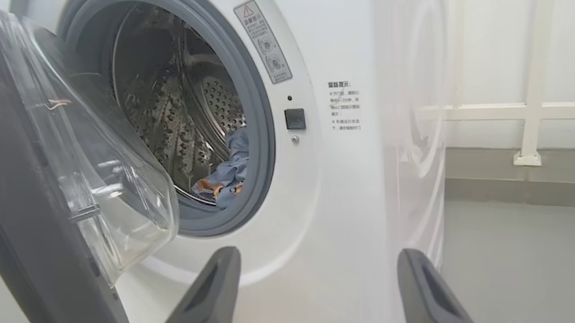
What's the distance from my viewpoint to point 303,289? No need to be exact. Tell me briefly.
Depth: 501 mm.
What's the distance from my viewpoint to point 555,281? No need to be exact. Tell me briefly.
Depth: 787 mm.
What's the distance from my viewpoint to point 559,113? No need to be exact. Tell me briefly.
Depth: 1133 mm.
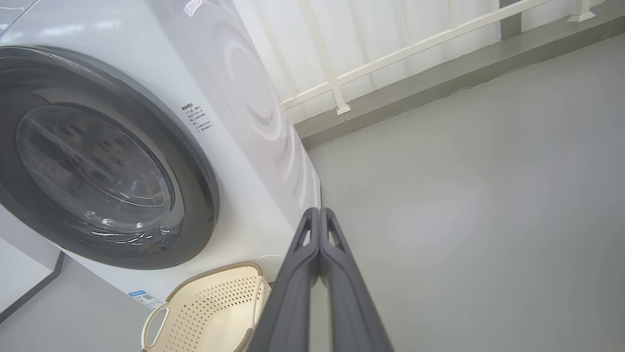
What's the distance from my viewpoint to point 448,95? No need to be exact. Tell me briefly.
Depth: 1119 mm.
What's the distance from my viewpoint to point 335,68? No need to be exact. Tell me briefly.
Depth: 1251 mm.
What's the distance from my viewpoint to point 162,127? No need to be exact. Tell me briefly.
Depth: 364 mm.
